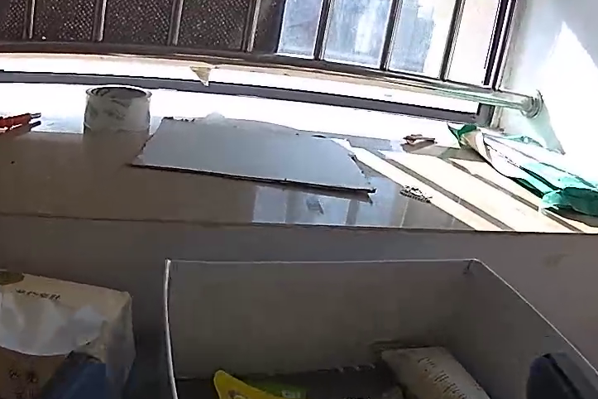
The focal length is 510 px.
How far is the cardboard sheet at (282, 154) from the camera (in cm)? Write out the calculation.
Actual span ≈ 27.1 cm
Edge pixels: (151, 137), (356, 164)
Span in pixels = √((356 - 151)² + (164 - 137)²) = 207 px
Distance from the camera = focal length × actual span / span in pixels = 510 × 27.1 / 207 = 66.8 cm
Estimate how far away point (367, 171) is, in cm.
67.1
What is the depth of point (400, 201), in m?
0.588
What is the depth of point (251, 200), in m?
0.511
